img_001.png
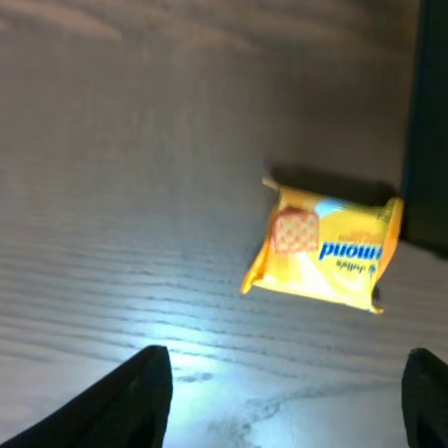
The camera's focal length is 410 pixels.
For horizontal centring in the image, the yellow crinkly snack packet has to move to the left.
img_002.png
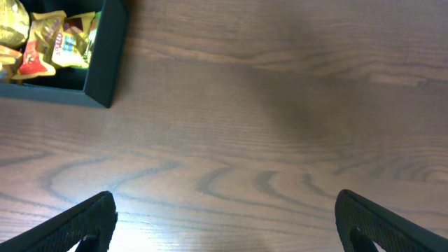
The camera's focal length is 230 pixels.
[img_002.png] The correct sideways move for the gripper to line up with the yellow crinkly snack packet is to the left.
